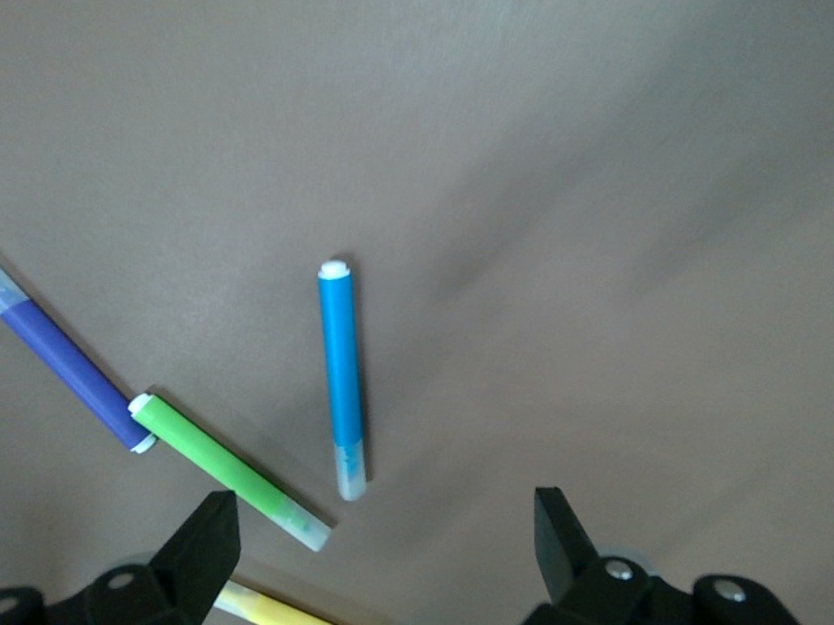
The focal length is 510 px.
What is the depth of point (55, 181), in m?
0.240
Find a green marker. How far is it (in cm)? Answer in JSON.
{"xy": [228, 470], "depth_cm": 27.5}
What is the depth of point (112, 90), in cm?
22.8
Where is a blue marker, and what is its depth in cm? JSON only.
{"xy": [343, 375], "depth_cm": 25.7}
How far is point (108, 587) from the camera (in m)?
0.101
